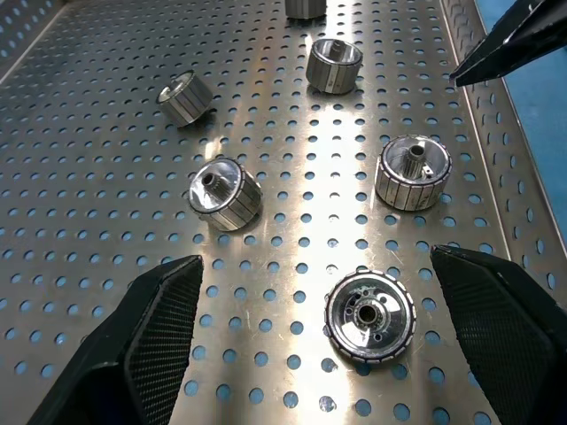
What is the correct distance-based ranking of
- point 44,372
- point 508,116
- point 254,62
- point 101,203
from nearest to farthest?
1. point 44,372
2. point 508,116
3. point 101,203
4. point 254,62

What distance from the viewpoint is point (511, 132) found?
0.192 m

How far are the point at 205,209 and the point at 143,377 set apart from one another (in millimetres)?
122

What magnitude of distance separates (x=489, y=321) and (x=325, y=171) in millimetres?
147

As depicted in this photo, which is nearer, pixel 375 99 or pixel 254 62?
pixel 375 99

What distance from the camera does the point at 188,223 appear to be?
8.14 inches

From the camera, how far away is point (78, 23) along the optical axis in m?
0.367

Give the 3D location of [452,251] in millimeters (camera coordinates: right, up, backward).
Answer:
(47, -10, -98)

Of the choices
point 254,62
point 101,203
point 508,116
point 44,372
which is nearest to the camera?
point 44,372

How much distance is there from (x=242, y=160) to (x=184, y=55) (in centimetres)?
14.3

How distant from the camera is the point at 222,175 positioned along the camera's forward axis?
7.37 inches

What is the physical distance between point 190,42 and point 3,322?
10.22 inches

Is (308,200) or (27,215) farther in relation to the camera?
(27,215)

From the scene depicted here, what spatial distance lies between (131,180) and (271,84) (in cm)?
12.5

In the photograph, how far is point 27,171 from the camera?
254 millimetres

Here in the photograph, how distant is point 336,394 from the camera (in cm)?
14.6

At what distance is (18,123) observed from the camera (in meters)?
0.288

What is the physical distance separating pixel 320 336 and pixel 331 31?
0.825ft

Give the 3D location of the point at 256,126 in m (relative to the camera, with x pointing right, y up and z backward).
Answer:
(-0.019, 0.062, -0.244)

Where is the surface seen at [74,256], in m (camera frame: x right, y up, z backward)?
(-0.126, -0.026, -0.209)

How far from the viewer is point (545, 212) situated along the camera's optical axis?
0.552ft

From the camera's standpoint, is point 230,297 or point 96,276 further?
point 96,276

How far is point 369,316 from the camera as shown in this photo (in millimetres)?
149
